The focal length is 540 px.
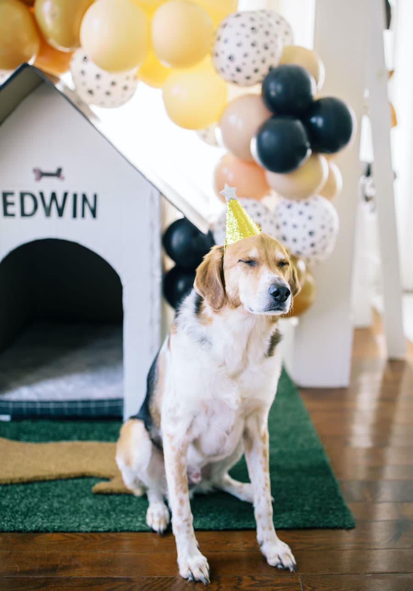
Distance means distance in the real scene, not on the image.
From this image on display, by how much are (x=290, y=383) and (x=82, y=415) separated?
49.6 inches

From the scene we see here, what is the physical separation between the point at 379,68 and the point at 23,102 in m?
2.02

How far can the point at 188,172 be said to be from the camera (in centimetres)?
375

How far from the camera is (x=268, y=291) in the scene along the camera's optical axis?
1.50 m

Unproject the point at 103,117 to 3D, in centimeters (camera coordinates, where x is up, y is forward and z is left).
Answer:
(93, 281, 54)

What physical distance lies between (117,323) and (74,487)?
181 centimetres

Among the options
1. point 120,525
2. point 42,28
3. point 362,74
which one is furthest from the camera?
point 362,74

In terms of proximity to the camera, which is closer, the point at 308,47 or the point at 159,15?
the point at 159,15

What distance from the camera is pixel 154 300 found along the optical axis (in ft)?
8.45

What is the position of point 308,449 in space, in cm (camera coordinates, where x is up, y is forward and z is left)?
(-73, 254, -48)

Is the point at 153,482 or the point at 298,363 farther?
the point at 298,363

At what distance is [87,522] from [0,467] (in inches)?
21.9

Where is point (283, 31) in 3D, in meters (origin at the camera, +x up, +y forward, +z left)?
(1.26, 2.57, -0.37)

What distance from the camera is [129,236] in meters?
2.51

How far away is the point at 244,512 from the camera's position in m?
2.07

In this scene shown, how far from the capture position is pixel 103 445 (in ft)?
8.20

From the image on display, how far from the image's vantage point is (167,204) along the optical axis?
2.61 meters

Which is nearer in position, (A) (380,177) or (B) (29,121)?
(B) (29,121)

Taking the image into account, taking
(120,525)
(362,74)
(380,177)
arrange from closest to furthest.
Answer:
(120,525)
(362,74)
(380,177)

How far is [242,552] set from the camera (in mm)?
1866

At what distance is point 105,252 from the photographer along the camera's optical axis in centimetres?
254

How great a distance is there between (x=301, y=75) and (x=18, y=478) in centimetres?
207

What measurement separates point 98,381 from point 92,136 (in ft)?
4.20
